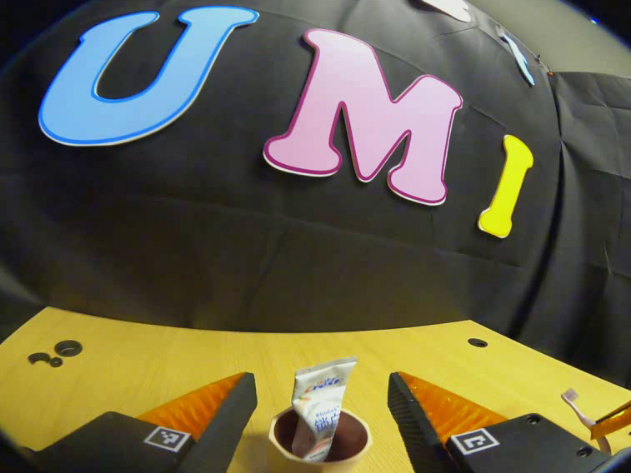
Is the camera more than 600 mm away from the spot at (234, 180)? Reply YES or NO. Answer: NO.
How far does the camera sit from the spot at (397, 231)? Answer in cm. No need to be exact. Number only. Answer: 47
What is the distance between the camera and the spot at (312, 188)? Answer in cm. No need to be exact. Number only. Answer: 39
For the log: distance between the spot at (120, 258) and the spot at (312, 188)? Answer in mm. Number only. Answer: 318
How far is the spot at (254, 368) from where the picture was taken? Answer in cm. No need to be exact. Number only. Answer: 33
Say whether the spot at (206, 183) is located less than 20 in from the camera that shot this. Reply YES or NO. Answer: YES.
